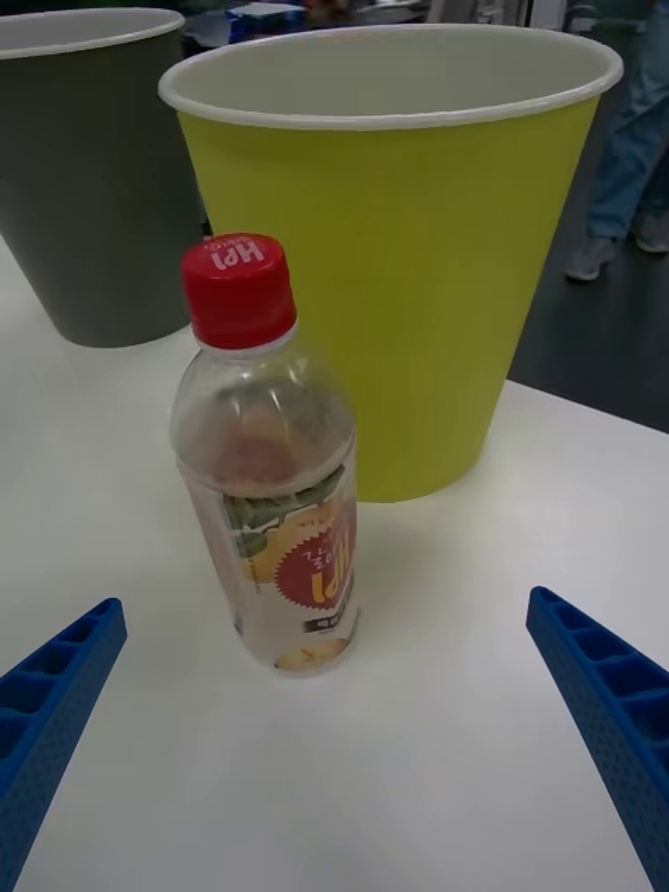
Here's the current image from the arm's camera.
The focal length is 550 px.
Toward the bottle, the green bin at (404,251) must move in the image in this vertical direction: down.
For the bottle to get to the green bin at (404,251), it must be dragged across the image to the right.
